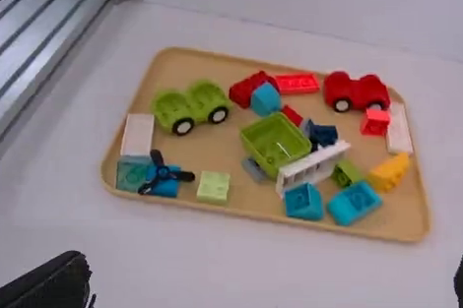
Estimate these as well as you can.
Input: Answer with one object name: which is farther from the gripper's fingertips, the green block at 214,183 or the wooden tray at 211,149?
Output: wooden tray
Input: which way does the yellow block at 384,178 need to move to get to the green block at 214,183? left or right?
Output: left
